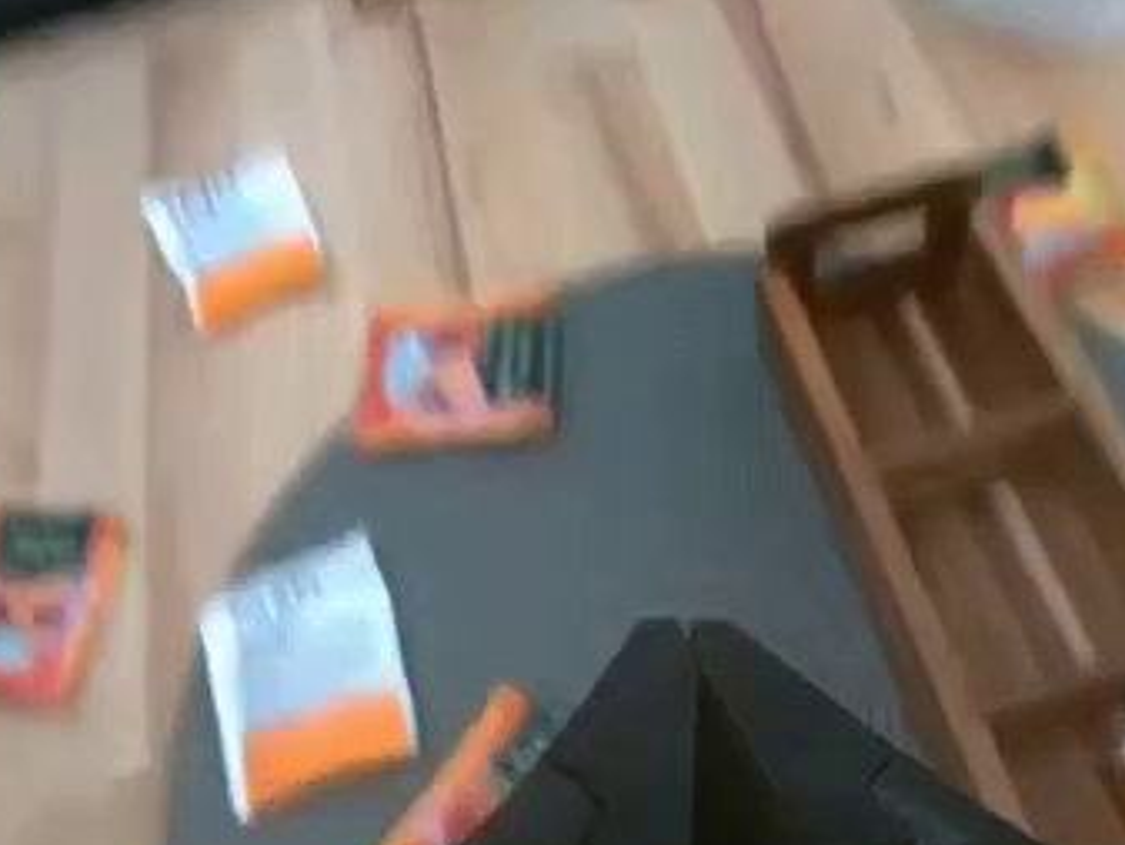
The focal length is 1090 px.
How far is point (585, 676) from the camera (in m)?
0.35
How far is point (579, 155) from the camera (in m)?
0.46
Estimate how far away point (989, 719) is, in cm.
27.8
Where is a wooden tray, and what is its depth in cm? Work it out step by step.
Location: (1019, 546)
Edge pixels: (840, 206), (1110, 746)
Apparent size = sqrt((1110 - 840)**2 + (746 - 206)**2) = 604 px
True size ~ 17.9 cm
Distance = focal length * true size / apparent size = 1090 * 17.9 / 604 = 32.3 cm
